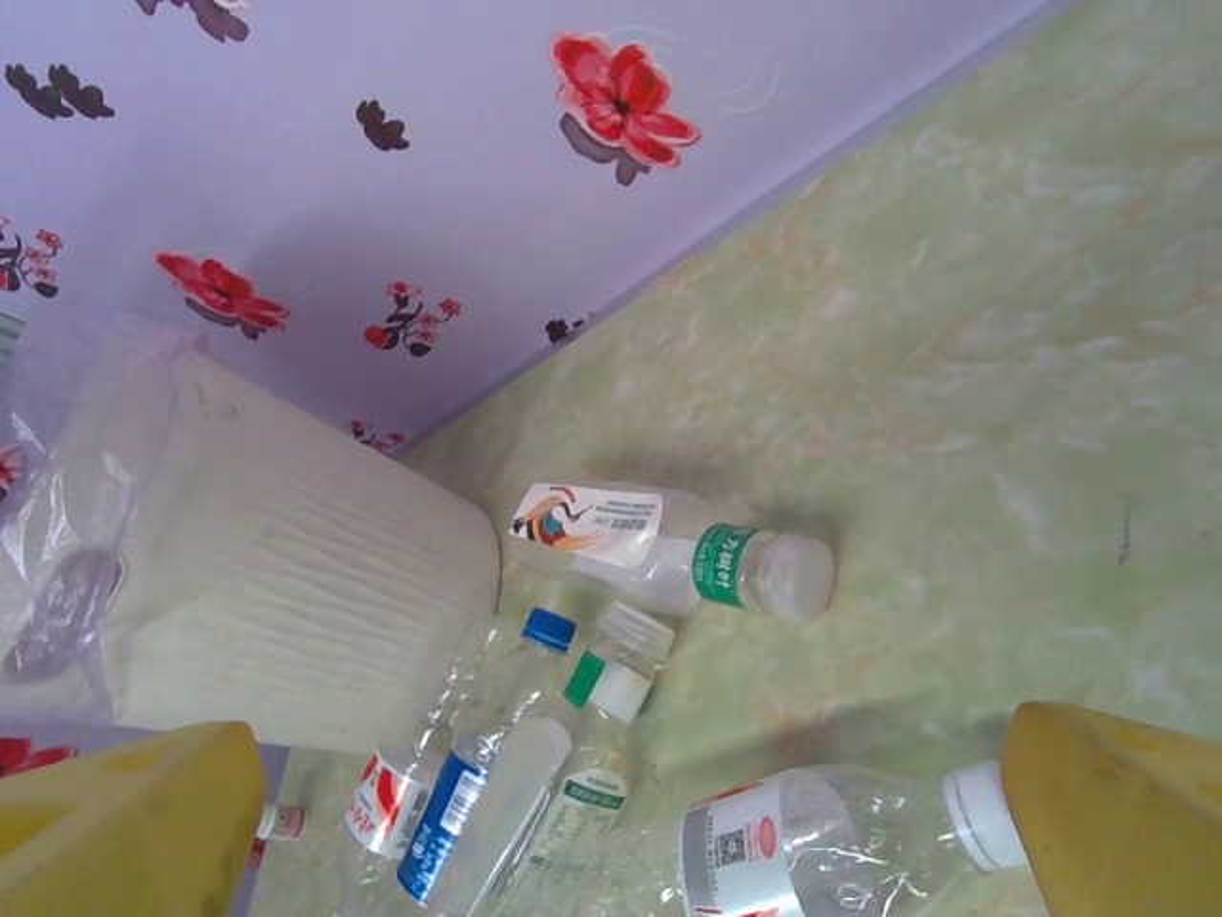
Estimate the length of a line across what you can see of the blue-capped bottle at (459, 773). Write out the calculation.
True size ≈ 17.2 cm
Edges: (399, 877), (554, 614)
Size in the image = √((554 − 399)² + (877 − 614)²) = 305 px
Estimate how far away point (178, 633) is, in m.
0.419
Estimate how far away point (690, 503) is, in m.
0.398
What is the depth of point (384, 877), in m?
0.447
